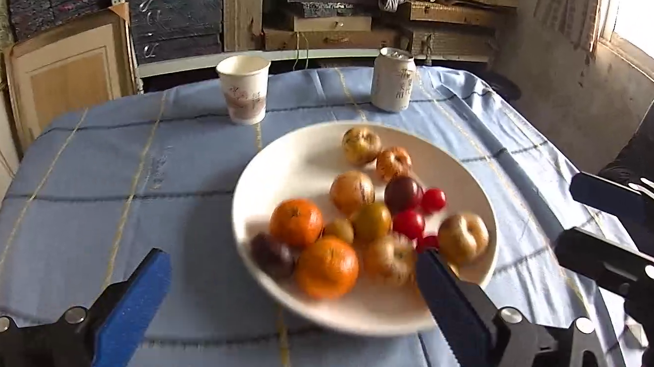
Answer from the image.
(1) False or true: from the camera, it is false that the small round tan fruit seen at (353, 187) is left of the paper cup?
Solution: true
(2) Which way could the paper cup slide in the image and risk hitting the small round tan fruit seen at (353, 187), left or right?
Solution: right
